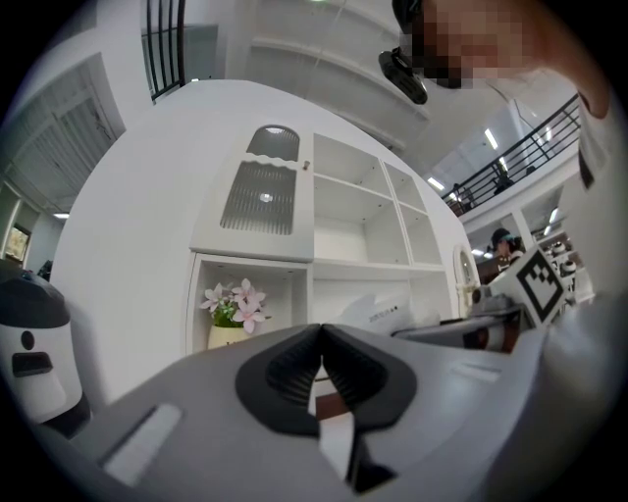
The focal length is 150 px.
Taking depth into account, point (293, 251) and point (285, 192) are eighteen centimetres apart.
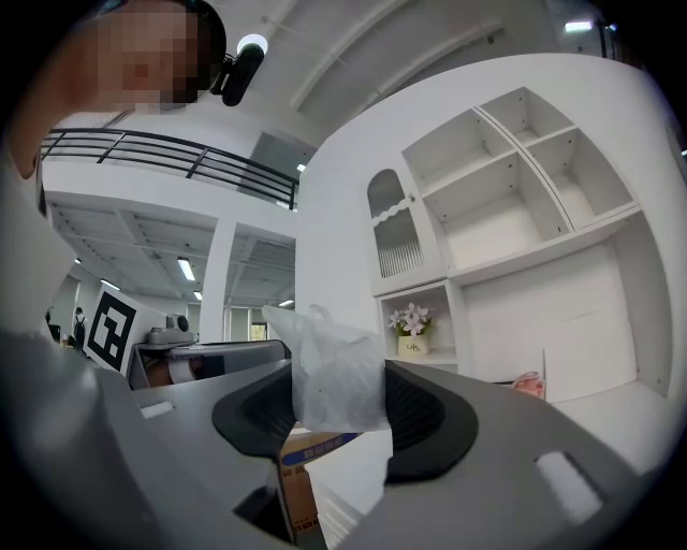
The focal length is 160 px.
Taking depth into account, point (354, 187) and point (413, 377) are one hundred forty-three centimetres apart.
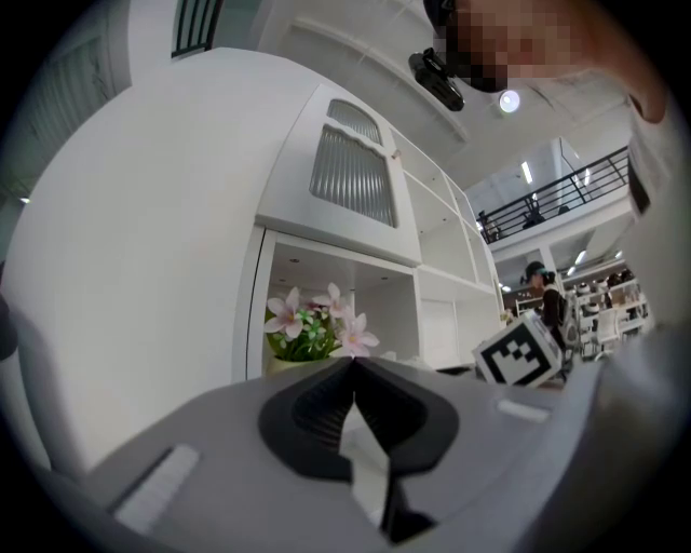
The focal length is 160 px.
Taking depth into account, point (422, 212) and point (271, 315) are sixty-four centimetres apart.
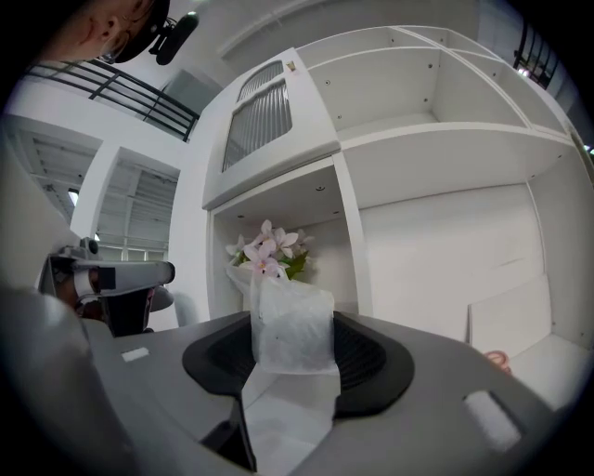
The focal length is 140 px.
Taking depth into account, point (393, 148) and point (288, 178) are fifteen centimetres apart.
